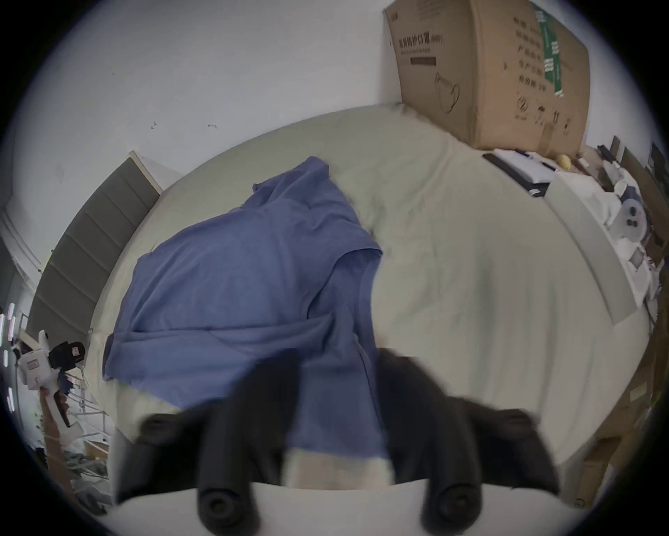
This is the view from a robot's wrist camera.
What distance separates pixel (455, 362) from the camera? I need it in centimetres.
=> Roughly 15.3 cm.
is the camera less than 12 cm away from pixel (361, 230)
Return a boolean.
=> false
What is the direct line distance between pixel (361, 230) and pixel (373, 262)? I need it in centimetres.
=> I get 5.0 cm.
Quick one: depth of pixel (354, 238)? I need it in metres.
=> 0.251 m or so.
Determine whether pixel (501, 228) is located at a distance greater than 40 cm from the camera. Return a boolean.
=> false
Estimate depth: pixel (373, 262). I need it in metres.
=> Maybe 0.235 m.
